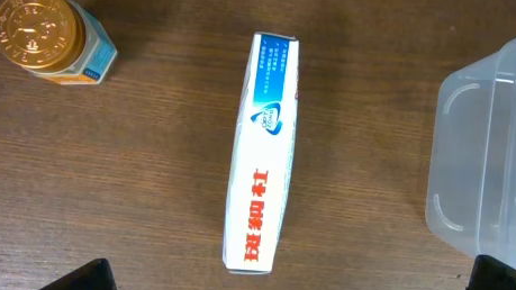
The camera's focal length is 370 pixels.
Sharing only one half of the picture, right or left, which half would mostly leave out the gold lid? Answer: Right
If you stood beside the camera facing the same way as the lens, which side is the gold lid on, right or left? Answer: Left
